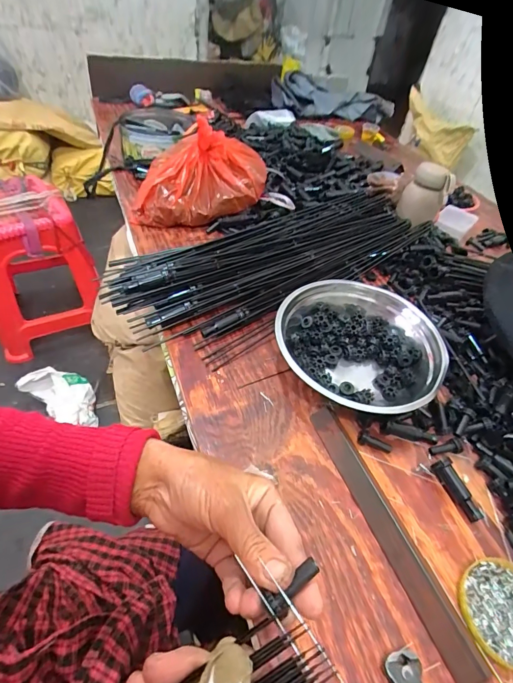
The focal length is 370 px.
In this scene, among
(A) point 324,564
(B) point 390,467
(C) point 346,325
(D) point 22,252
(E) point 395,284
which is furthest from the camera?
(D) point 22,252

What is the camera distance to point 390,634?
0.324m

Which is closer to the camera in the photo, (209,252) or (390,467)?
(390,467)

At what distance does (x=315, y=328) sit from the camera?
0.550 metres

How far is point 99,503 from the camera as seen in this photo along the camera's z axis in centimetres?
27.7

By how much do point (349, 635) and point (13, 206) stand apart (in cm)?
141.7

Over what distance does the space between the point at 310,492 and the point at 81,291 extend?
1225mm

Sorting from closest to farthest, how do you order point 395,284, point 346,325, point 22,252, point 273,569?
point 273,569 → point 346,325 → point 395,284 → point 22,252

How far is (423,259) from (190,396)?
49.6 centimetres

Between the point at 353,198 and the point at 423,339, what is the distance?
400 millimetres

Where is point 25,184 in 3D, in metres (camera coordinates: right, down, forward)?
(-0.782, -0.531, 1.270)

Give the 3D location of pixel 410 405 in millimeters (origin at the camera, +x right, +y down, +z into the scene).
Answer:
(177, 74, 432)

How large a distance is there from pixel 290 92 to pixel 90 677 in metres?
1.565

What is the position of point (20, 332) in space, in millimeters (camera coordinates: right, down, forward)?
(-829, -30, 1315)

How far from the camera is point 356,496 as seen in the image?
0.407 meters

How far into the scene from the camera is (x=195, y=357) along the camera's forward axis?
1.675ft

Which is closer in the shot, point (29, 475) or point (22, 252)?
point (29, 475)

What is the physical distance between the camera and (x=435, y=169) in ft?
2.370

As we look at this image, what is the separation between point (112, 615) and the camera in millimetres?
398

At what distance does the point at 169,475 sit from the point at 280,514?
83mm

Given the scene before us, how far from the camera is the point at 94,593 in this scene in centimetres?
44.6

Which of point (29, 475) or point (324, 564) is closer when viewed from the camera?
point (29, 475)

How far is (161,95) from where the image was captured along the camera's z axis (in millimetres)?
1204
